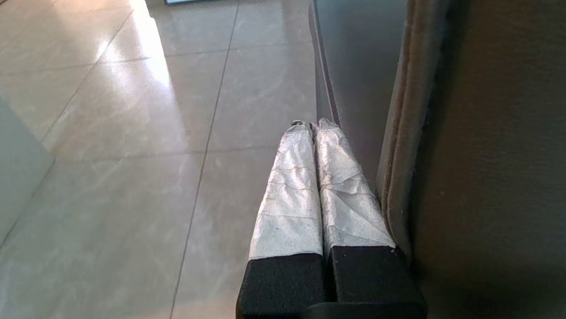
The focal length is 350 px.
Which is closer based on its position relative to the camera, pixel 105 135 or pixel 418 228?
pixel 418 228

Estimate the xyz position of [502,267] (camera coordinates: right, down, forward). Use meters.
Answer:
(0.054, 0.027, 0.086)

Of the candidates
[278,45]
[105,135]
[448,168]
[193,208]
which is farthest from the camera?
[278,45]

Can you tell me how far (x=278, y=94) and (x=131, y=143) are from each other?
0.53 m

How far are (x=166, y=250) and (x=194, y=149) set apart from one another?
0.35 meters

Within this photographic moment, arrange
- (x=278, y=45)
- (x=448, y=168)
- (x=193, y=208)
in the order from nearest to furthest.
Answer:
(x=448, y=168) < (x=193, y=208) < (x=278, y=45)

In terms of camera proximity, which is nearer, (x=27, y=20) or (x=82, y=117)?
(x=82, y=117)

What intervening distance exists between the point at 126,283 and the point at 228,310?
10.33 inches

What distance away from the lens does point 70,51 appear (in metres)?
1.65

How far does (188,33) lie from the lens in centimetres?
165.5

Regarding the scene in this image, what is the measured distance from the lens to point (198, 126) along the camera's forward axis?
3.851ft

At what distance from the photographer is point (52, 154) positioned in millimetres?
1153

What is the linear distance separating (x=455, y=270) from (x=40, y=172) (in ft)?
4.22

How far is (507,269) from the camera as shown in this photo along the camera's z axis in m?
0.09

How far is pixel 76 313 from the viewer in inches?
30.72

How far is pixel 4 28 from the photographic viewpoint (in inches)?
76.40

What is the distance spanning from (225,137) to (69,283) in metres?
0.57

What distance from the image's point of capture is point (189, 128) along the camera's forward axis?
117.4 cm

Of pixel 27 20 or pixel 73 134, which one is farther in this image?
pixel 27 20

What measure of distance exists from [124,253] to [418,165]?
3.040 feet

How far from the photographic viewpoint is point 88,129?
4.018 ft

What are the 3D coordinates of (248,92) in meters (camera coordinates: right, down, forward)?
(-0.126, -0.246, 1.282)

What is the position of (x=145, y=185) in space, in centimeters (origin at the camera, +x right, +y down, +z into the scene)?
(-40.1, 7.5, 101.9)
